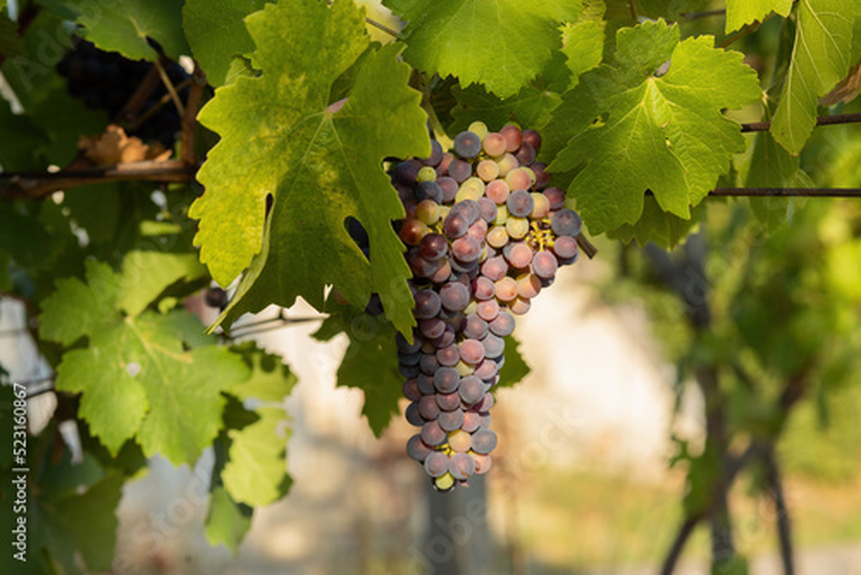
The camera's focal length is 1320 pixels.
Question: Can u tell how long the bunch of grapes at (x=474, y=284) is
I need it in millimetres. Number only.
Answer: 190

Question: how wide the grapevine leaf at (x=655, y=126) is, in millimetres? Number only.
Answer: 110

Question: Of the two, the grapevine leaf at (x=655, y=126) and the dry leaf at (x=119, y=148), which is closest to the camera?
Answer: grapevine leaf

